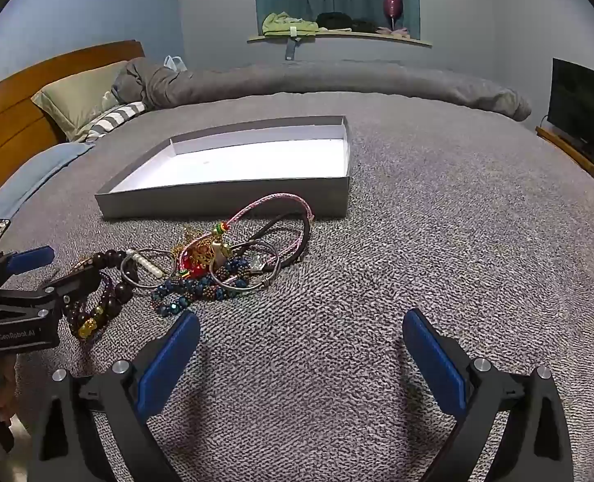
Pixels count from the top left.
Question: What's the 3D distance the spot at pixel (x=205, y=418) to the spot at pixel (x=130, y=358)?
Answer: 5.9 cm

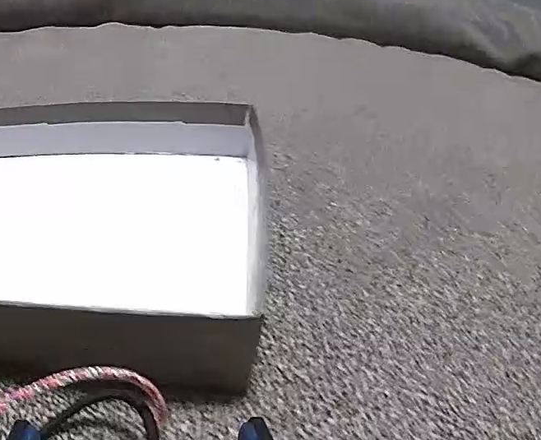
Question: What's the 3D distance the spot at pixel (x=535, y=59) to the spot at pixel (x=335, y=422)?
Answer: 84.1 cm

